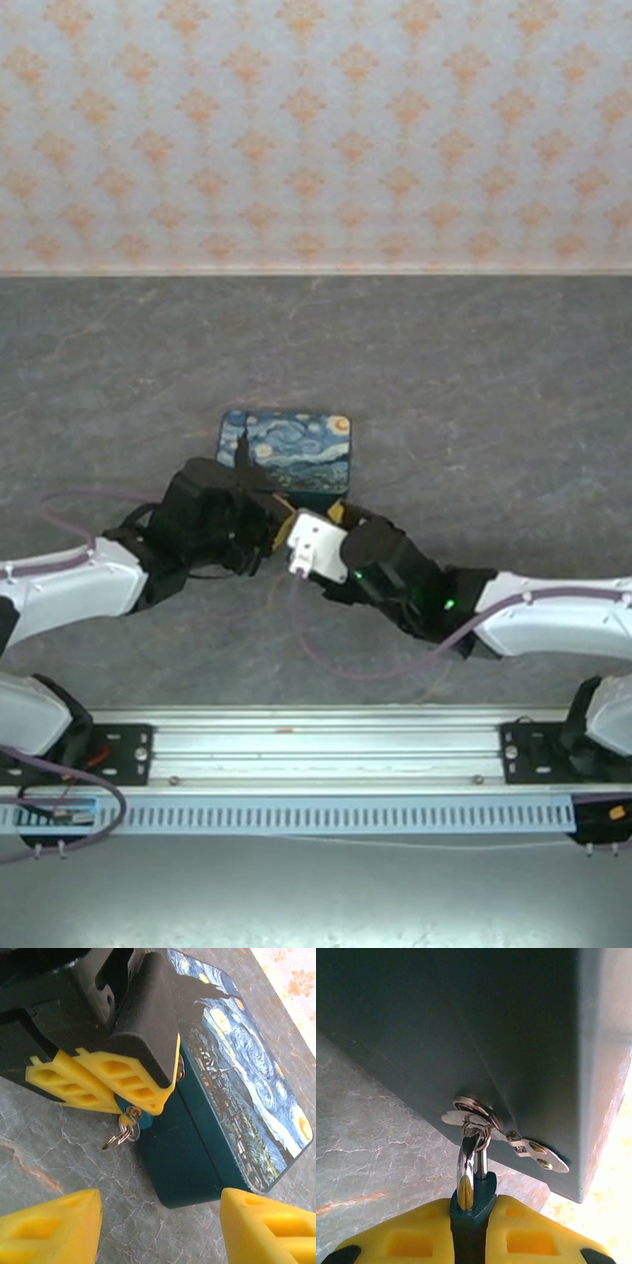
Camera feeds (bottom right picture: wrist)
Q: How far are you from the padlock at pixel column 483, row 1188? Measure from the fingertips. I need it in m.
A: Around 0.015 m.
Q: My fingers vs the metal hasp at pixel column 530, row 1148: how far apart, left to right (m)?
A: Right: 0.016 m.
